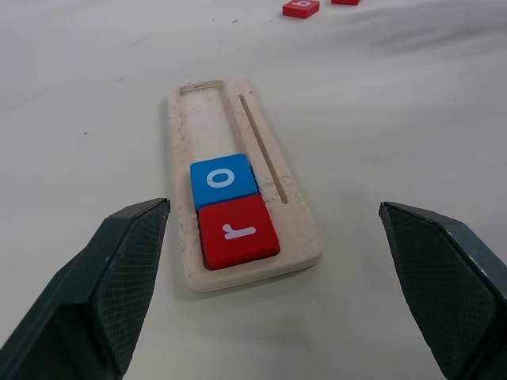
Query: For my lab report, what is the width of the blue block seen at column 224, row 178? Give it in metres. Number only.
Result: 0.032
